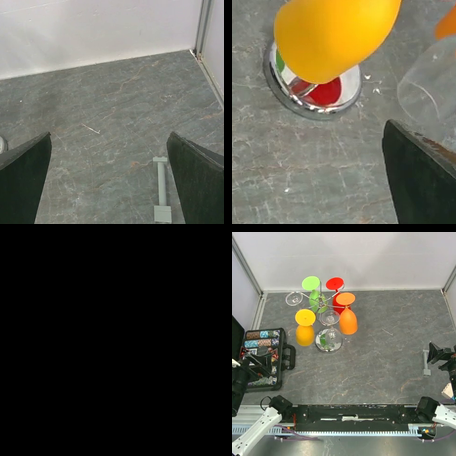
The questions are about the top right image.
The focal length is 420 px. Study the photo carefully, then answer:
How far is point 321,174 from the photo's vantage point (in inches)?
21.68

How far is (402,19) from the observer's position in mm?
749

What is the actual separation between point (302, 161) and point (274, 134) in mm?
50

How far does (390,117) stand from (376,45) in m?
0.30

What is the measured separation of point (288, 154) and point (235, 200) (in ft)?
0.30

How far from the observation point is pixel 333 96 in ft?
1.92

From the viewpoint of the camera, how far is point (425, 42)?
753 millimetres

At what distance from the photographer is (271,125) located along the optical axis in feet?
1.77

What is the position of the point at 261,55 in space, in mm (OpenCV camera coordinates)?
(-115, -79, 575)

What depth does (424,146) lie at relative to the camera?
0.400 ft

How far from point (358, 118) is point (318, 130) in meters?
0.07

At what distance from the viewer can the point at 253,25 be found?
588 mm

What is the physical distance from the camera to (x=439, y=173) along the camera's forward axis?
0.11 metres

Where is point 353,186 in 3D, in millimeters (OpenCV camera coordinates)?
(10, 95, 568)

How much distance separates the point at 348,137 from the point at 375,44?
0.841 ft

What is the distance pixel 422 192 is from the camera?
4.70 inches

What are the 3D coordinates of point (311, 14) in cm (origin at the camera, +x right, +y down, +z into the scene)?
(-2.7, -8.0, 34.2)

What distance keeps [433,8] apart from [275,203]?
48.8cm
